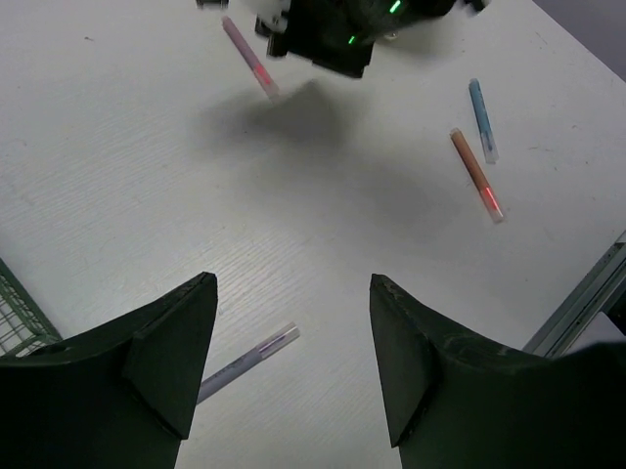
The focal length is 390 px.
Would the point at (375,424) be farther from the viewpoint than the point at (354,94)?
no
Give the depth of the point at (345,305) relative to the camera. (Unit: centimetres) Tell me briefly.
Somewhere near 35.3 centimeters.
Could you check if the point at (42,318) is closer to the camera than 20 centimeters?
no
